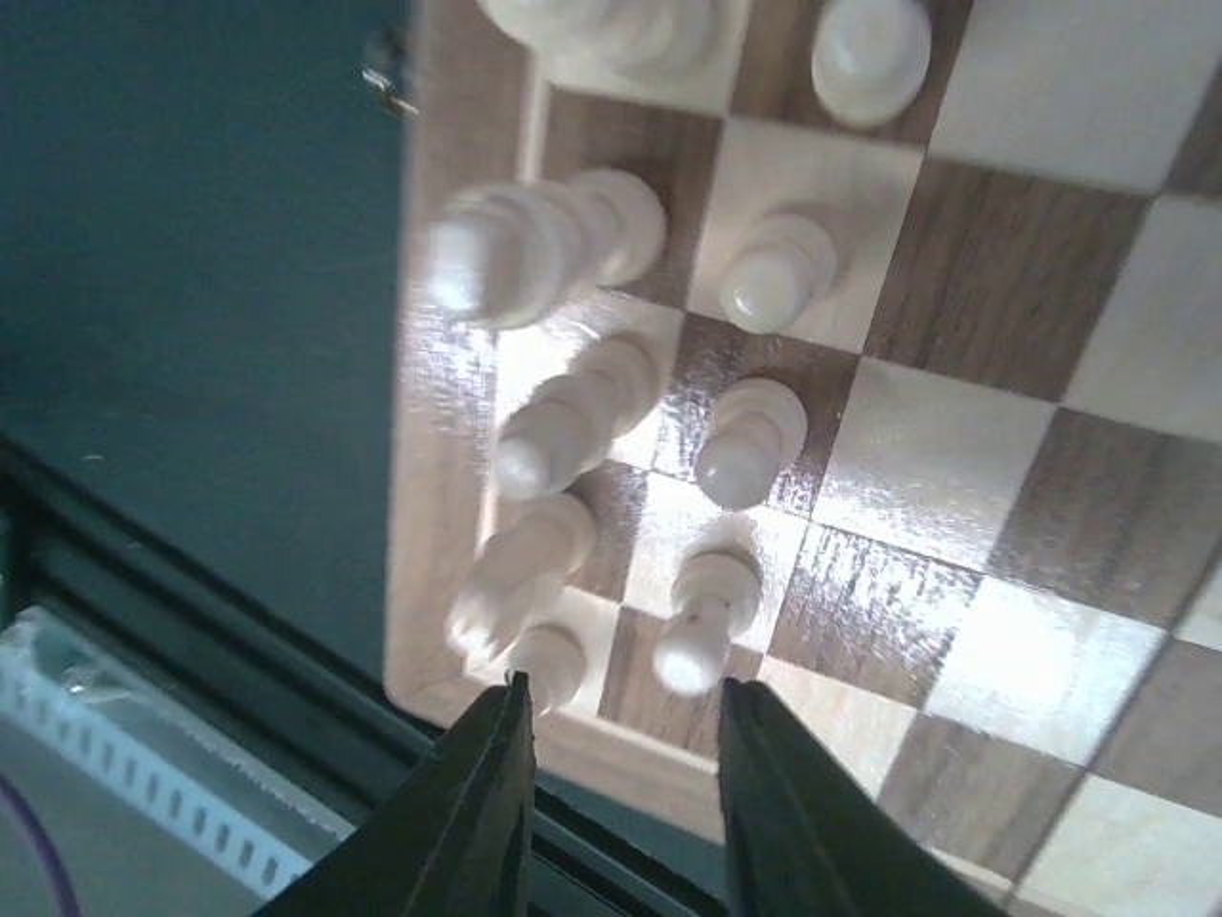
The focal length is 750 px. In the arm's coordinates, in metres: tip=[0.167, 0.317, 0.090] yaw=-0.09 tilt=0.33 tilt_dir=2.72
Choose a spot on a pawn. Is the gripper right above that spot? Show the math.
Pawn: pixel (757, 425)
Going straight down, the gripper lands at: (690, 584)
Gap right in the picture ~ 0.009 m
Gap up in the picture ~ 0.031 m
Picture right, in the arm's axes = (cos(yaw), sin(yaw)) = (cos(-0.09), sin(-0.09)) = (0.996, -0.090)
Picture up, in the arm's axes = (-sin(yaw), cos(yaw)) = (0.090, 0.996)
Move = gap right * picture right + gap up * picture up = 0.009 * (0.996, -0.090) + 0.031 * (0.090, 0.996) = (0.012, 0.030) m
New position = tip + move = (0.167, 0.317) + (0.012, 0.030) = (0.179, 0.347) m
Length of the move = sqrt(0.012**2 + 0.030**2) = 0.032 m
Lined up (within 0.02 m)? 0.032 >= 0.02, so no
